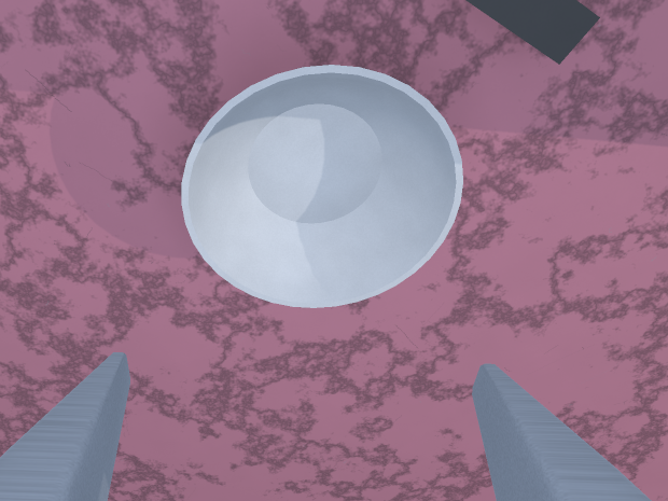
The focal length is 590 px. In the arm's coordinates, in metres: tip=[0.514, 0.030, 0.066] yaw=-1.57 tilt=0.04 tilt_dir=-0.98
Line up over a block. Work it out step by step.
Block: pixel (533, 13)
Spot straight below the gripper: (279, 130)
Error right in the image ≈ 0.093 m
Error up in the image ≈ 0.057 m
Image right, in the arm's axes = (cos(yaw), sin(yaw)) = (cos(-1.57), sin(-1.57)) = (0.001, -1.000)
Image up, in the arm's axes = (-sin(yaw), cos(yaw)) = (1.000, 0.001)
Move = error right × image right + error up × image up = 0.093 × (0.001, -1.000) + 0.057 × (1.000, 0.001) = (0.057, -0.093) m
Target = tip + move = (0.514, 0.030) + (0.057, -0.093) = (0.571, -0.063) m
Length of the move = √(0.057² + (-0.093)²) = 0.109 m
Lined up before the move (within 0.02 m)? 0.109 ≥ 0.02, so no
